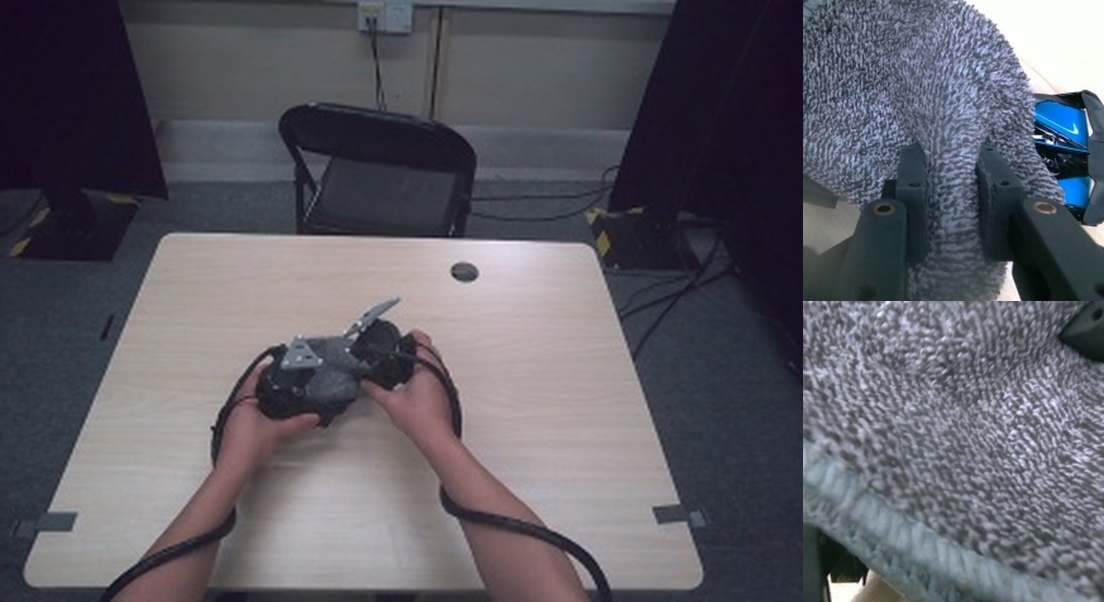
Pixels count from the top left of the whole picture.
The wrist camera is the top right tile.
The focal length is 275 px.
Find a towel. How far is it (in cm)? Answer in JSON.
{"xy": [896, 93], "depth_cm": 10.5}
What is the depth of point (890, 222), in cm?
6.5
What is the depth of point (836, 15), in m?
0.095
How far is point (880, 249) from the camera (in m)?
0.057
